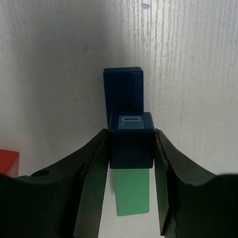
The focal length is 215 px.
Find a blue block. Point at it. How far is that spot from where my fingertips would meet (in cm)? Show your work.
Where the fingertips would meet: at (132, 134), depth ~ 14.9 cm
Blue block: at (122, 89), depth ~ 16.3 cm
Ahead = object depth - fingertip depth = 16.3 - 14.9 = 1.4 cm
Right of the fingertips ~ -0.8 cm
Down from the fingertips ~ -3.3 cm
Distance = sqrt(ahead**2 + right**2 + down**2) = sqrt(1.4**2 + (-0.8)**2 + (-3.3)**2) = 3.7 cm
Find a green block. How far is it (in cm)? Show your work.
Position in the image: (132, 194)
Edges: (115, 193), (149, 191)
Apparent size = sqrt((149 - 115)**2 + (193 - 191)**2) = 34 px
Physical size ~ 2.9 cm
Distance = focal length * physical size / apparent size = 215 * 2.9 / 34 = 18.3 cm
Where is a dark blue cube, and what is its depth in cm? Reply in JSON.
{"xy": [131, 143], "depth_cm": 14.1}
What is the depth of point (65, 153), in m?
0.193
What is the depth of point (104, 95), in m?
0.176
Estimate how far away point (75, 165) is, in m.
0.083
